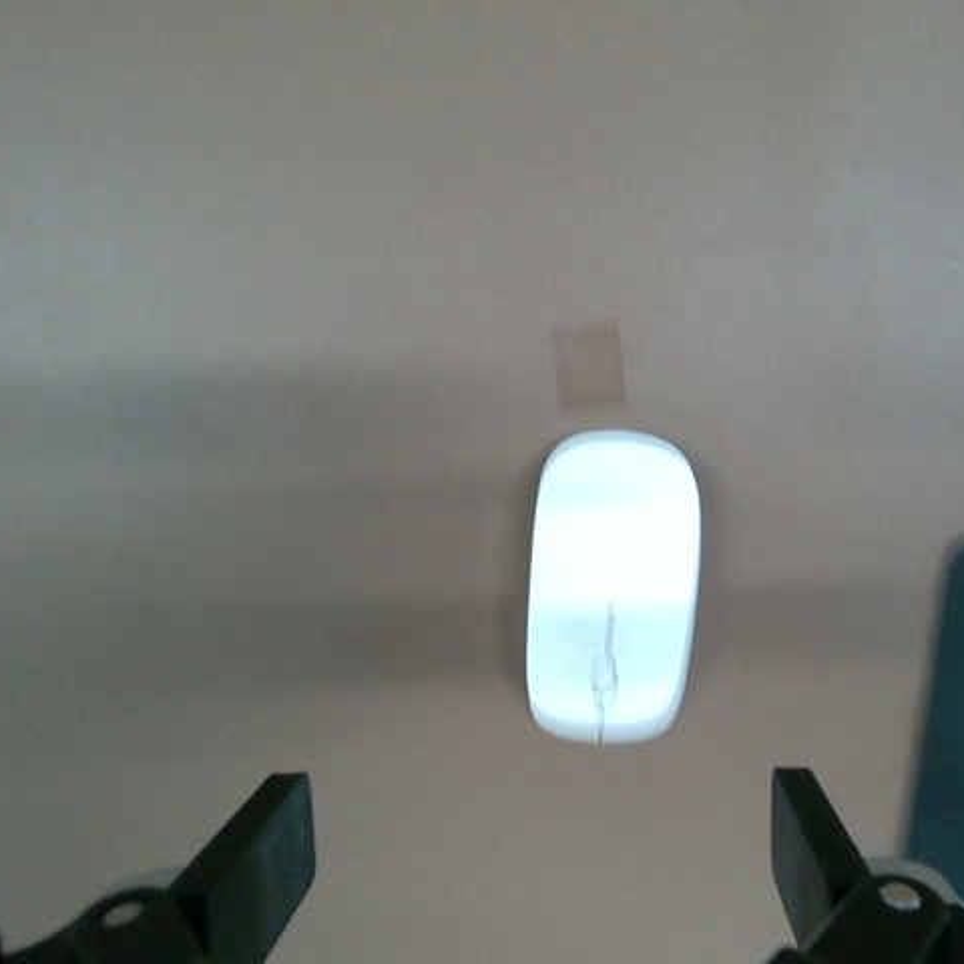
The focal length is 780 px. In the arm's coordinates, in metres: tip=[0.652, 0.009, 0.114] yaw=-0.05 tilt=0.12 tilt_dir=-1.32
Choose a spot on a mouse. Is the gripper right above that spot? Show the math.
Mouse: at (615, 587)
Going straight down, the gripper lands at: (554, 597)
Offset right in the picture ≈ 0.022 m
Offset up in the picture ≈ 0.003 m
Picture right, in the arm's axes = (cos(yaw), sin(yaw)) = (cos(-0.05), sin(-0.05)) = (0.999, -0.050)
Picture up, in the arm's axes = (-sin(yaw), cos(yaw)) = (0.050, 0.999)
Move = offset right × picture right + offset up × picture up = 0.022 × (0.999, -0.050) + 0.003 × (0.050, 0.999) = (0.022, 0.002) m
Target = tip + move = (0.652, 0.009) + (0.022, 0.002) = (0.674, 0.011) m
Distance to move = √(0.022² + 0.002²) = 0.022 m
Lined up (within 0.02 m)? 0.022 ≥ 0.02, so no
